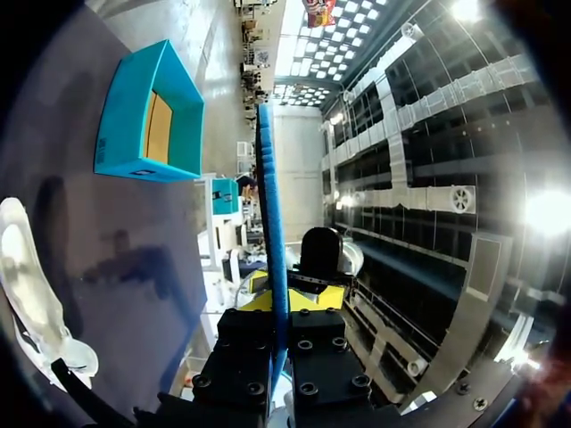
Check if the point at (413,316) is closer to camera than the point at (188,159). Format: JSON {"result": false}
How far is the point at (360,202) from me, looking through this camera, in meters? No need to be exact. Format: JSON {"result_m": 6.7}
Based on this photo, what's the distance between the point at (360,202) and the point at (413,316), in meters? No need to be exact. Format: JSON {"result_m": 4.5}
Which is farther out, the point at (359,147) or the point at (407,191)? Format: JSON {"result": "point at (359,147)"}
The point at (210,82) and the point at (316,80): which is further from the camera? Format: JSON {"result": "point at (316,80)"}
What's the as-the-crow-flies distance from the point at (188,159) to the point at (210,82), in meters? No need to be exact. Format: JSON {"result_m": 4.0}
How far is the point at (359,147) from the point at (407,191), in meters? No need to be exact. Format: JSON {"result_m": 2.7}
